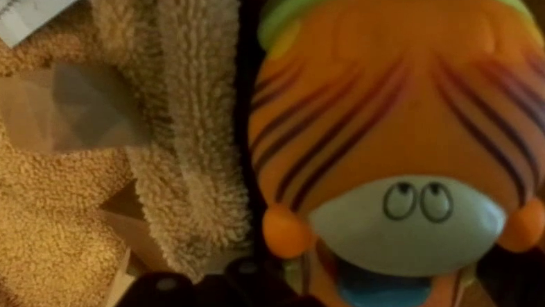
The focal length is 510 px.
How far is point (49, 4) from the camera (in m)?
0.13
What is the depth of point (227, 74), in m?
0.14
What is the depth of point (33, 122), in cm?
15.4
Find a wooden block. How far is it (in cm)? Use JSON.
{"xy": [67, 108], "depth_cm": 14.4}
